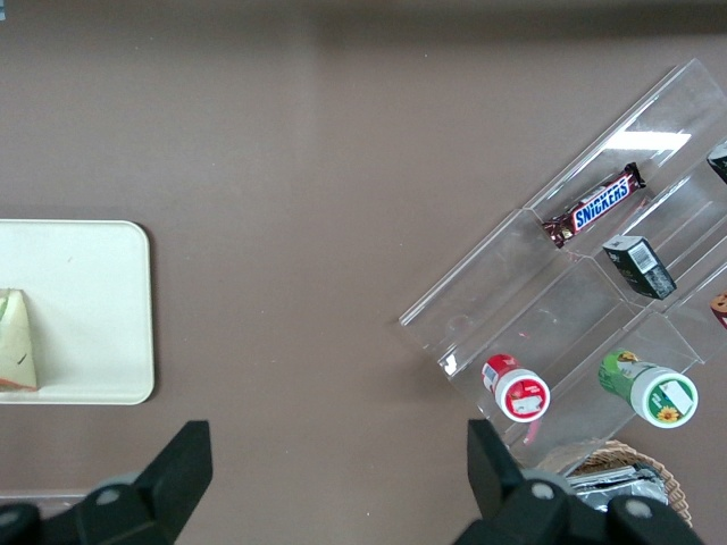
Depth reading at the tray at pixel (91,295), in inches? Tell me briefly.
Depth: 23.9 inches.
I need to know if the surface at (552,59) is closer than 49 inches to the camera. Write 1 for yes and 0 for no.
1
Distance of the surface at (576,462) from the lens, in inches? Tell me briefly.
Somewhere near 21.7 inches.
What distance separates the surface at (389,459) from the camera, in inches? Answer in a sentence.
I'd estimate 24.8 inches.
Estimate the camera's range to the surface at (560,131). Report lengths in inches. Tell me briefly.
Looks like 23.4 inches.
